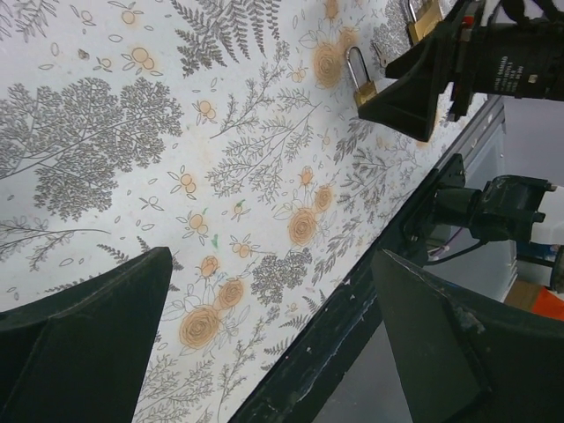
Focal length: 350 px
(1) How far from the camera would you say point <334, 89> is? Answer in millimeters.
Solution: 372 mm
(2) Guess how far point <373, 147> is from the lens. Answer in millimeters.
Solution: 434 mm
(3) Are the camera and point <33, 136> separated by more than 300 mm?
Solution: No
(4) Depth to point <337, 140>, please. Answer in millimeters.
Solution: 390 mm
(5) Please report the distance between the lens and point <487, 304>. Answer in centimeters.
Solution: 8.7 cm
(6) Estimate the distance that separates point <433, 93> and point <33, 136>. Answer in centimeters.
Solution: 29.7 cm
